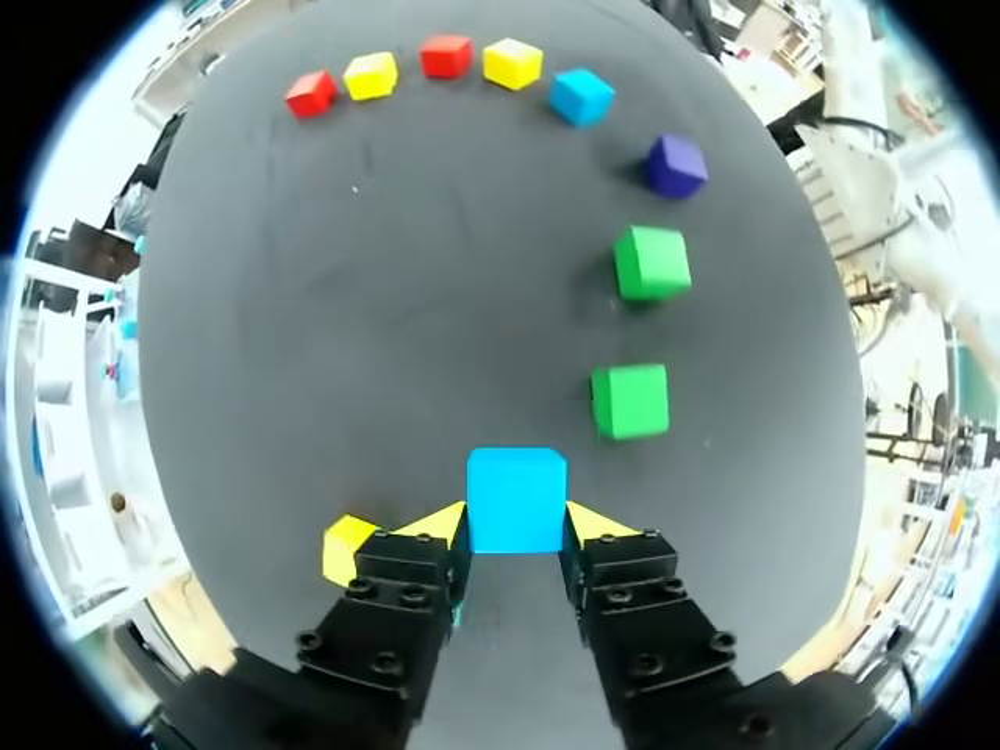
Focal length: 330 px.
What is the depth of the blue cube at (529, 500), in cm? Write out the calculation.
Real size ≈ 3.1 cm
Edges: (466, 500), (566, 500)
Apparent size = 566 - 466 = 100 px
Distance = focal length · real size / apparent size = 330 · 3.1 / 100 = 10.2 cm
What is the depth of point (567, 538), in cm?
9.1
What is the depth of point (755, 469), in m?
0.18
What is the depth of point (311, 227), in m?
0.17
